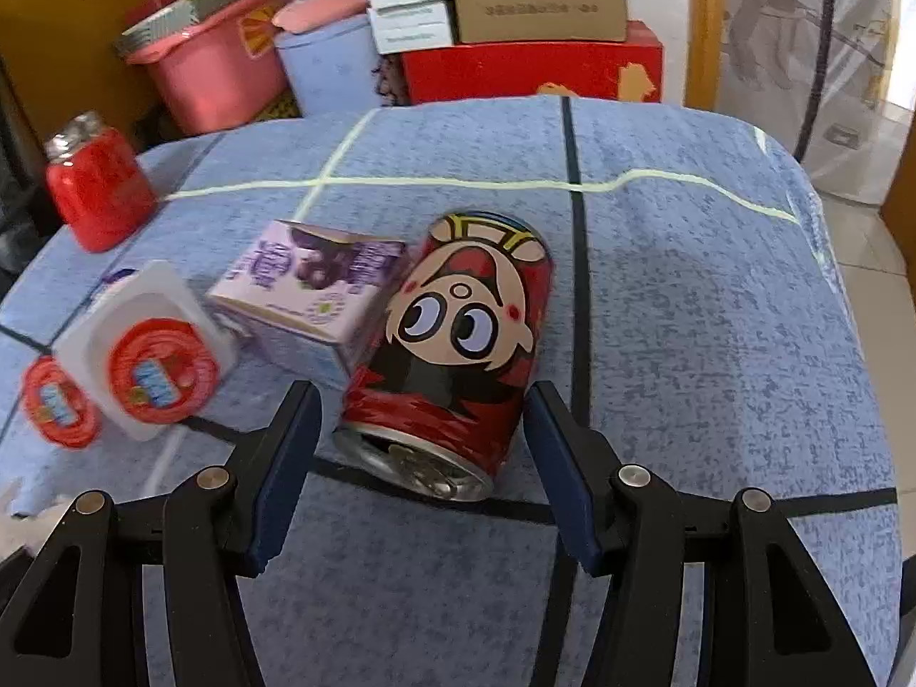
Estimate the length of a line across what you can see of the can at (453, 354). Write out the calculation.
Actual size ≈ 9.2 cm
Edge pixels: (401, 486), (509, 216)
Apparent size = √((509 - 401)² + (486 - 216)²) = 291 px
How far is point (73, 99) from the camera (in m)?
0.50
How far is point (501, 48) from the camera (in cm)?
55.0
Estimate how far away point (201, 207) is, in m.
0.29
